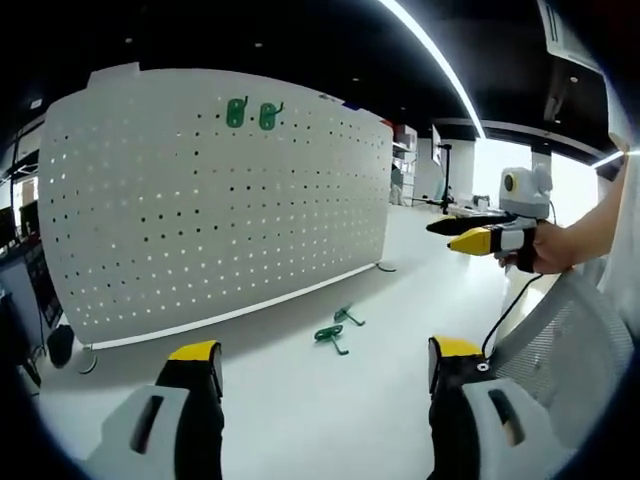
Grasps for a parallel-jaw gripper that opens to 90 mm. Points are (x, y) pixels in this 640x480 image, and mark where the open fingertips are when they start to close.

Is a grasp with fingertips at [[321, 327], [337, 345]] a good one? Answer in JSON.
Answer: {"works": true}

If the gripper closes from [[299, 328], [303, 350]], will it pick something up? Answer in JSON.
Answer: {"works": false, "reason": "misses"}

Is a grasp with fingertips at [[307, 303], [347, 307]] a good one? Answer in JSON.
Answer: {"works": false, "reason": "finger_hits_object"}

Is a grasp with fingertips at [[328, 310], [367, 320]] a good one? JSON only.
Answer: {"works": true}

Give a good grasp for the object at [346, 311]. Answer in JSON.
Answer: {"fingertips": [[324, 312], [366, 315]]}

